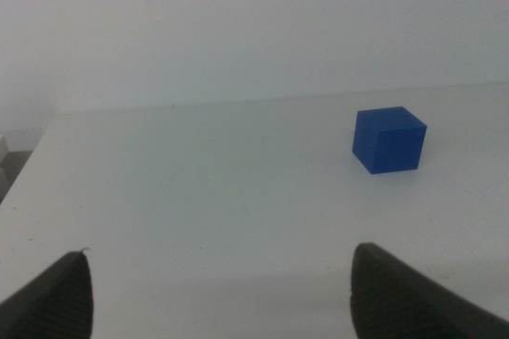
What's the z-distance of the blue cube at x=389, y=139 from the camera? 0.416 m
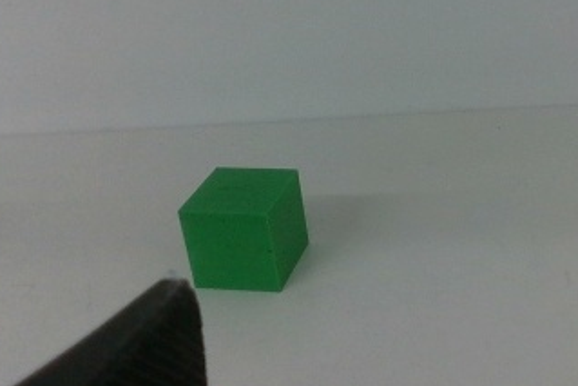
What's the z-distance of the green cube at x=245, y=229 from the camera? 0.444 m
